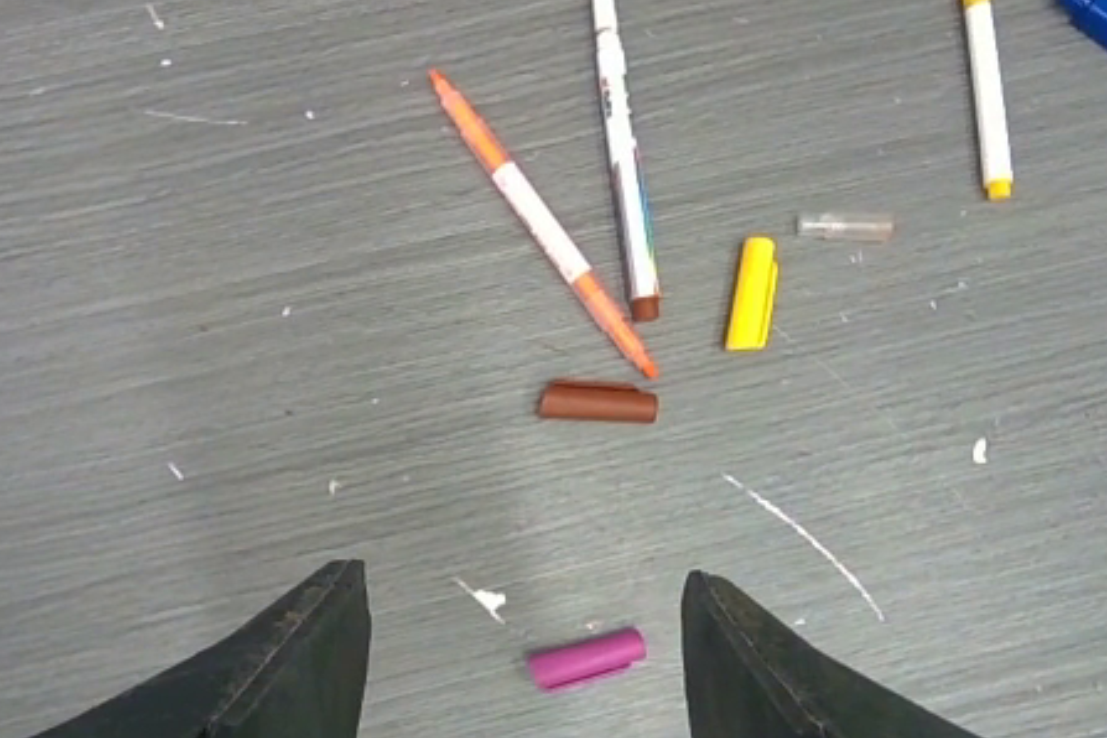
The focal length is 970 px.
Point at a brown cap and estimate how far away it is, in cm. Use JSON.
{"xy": [570, 397], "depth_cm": 34.3}
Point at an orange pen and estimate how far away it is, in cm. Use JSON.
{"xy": [481, 142], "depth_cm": 34.9}
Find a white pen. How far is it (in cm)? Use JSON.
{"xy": [630, 199], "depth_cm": 34.8}
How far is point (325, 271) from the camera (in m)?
0.351
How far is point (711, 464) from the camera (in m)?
0.354
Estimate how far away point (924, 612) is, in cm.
35.6
